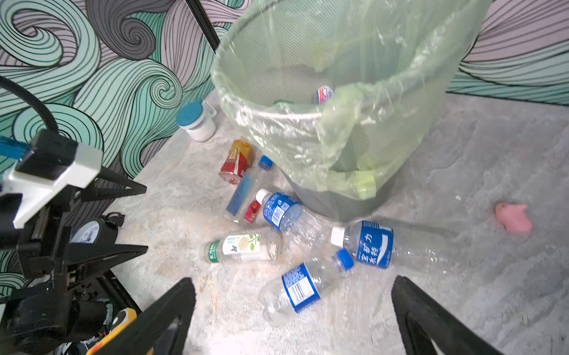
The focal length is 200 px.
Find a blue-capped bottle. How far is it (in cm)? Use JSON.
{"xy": [311, 281], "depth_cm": 30.2}
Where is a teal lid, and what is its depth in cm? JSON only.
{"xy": [190, 112], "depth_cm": 57.8}
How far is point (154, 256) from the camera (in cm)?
46.3
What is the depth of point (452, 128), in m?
0.423
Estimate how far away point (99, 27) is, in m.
0.510
